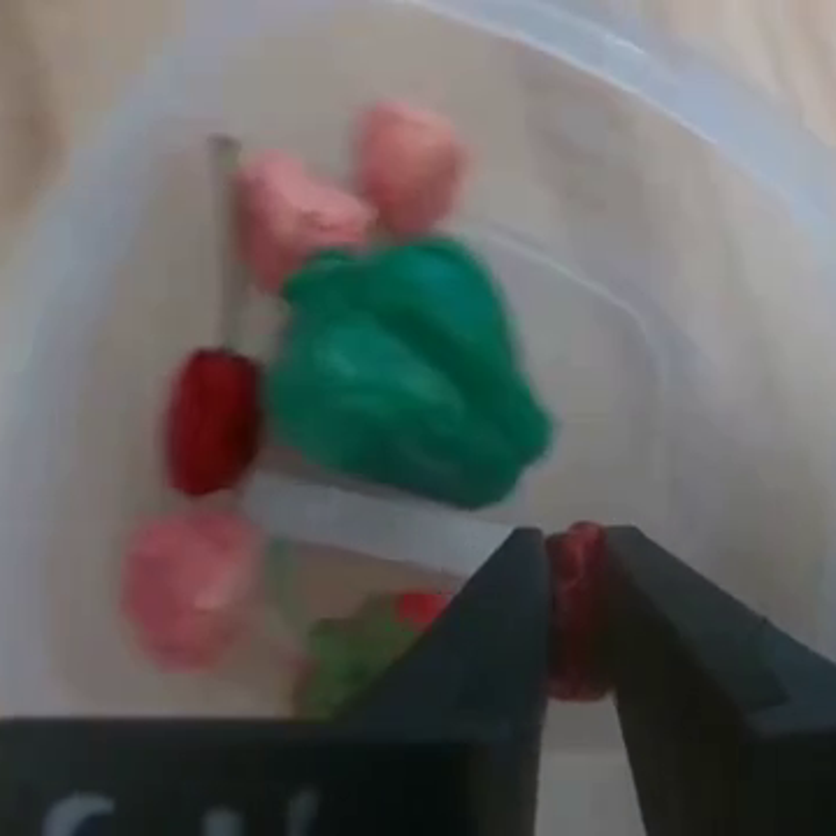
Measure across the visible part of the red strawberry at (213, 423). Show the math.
Real size ≈ 2.8 cm
Opposite edges: (213, 349), (213, 491)
Apparent size = 491 - 349 = 142 px
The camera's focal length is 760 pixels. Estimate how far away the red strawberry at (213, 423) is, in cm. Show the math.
Depth = focal length · real size / apparent size = 760 · 2.8 / 142 = 15.0 cm
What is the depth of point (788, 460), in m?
0.22
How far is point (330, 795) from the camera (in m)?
0.04
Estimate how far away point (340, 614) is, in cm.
16.7
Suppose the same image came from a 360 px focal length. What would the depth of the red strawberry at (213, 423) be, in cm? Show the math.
Depth = focal length · real size / apparent size = 360 · 2.8 / 142 = 7.1 cm
